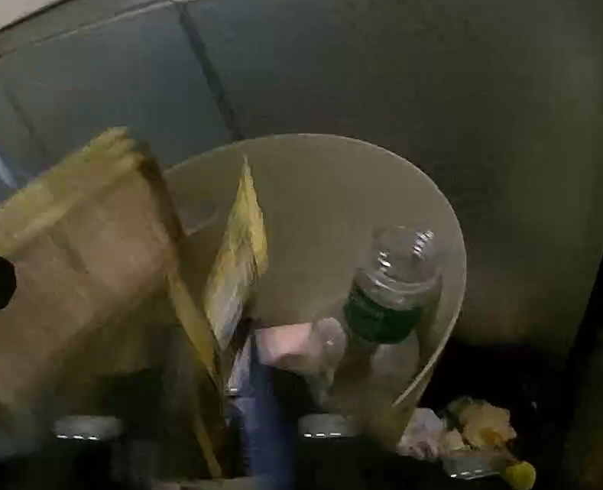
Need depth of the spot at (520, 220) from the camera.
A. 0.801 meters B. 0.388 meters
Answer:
B
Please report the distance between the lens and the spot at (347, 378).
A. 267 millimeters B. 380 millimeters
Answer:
A
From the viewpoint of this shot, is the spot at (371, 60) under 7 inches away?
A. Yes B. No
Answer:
B
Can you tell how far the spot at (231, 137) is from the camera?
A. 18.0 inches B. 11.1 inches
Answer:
A
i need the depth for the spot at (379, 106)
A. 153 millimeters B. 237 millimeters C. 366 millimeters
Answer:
C
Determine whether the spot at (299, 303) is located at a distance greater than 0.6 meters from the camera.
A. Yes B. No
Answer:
B
